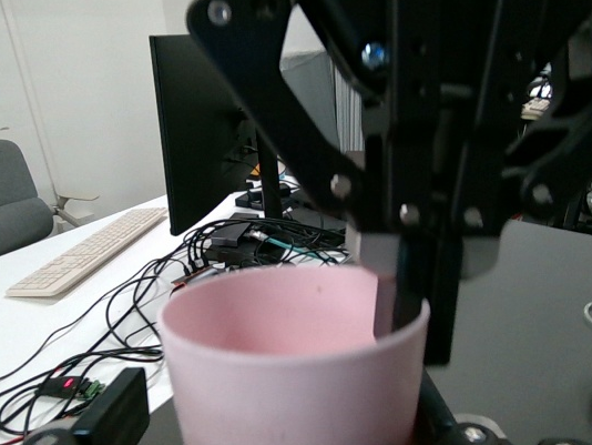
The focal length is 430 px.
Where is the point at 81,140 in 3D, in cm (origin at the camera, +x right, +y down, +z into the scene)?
(-107.3, -41.0, 215.8)

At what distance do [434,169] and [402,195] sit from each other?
0.013 m

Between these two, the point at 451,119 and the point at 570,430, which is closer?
the point at 451,119

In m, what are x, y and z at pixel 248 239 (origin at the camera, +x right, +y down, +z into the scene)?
(-0.104, 0.037, 0.953)

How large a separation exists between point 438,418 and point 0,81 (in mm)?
2248

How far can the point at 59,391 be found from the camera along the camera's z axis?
0.610 metres

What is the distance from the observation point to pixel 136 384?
14.2 centimetres

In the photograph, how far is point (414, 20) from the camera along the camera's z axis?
10.1 cm

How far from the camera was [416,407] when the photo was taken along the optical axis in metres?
0.119

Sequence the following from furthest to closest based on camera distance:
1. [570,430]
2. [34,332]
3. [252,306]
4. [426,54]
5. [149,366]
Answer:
[34,332]
[149,366]
[570,430]
[252,306]
[426,54]

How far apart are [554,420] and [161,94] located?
699 mm

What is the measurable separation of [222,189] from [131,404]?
2.550ft

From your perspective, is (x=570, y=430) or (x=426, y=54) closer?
(x=426, y=54)

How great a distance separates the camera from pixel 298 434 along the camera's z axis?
0.099 metres

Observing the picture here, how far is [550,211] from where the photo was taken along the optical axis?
0.396 ft

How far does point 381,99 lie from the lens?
0.110m

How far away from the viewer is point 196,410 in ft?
0.352

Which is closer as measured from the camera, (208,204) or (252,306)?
(252,306)

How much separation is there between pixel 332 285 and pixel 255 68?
0.282ft

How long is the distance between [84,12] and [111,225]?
147.3 centimetres

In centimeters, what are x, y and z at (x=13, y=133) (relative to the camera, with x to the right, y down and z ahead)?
(-124.5, -39.1, 190.3)

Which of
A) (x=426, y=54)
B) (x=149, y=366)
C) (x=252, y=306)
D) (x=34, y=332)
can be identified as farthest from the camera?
(x=34, y=332)

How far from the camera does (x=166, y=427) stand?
0.548 metres
